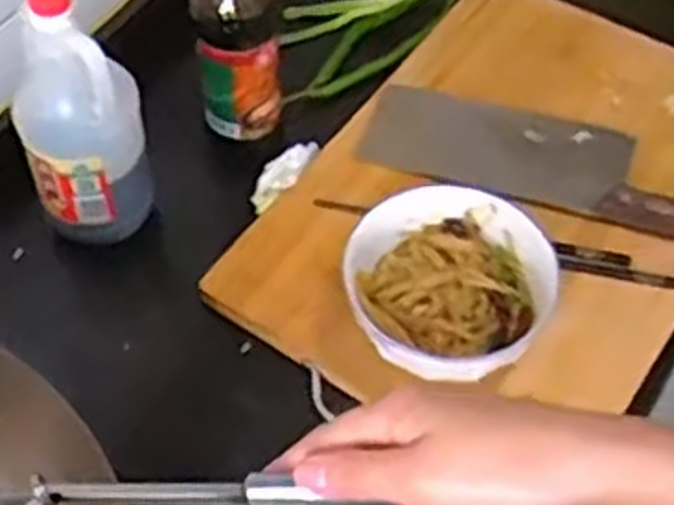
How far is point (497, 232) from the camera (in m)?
0.686
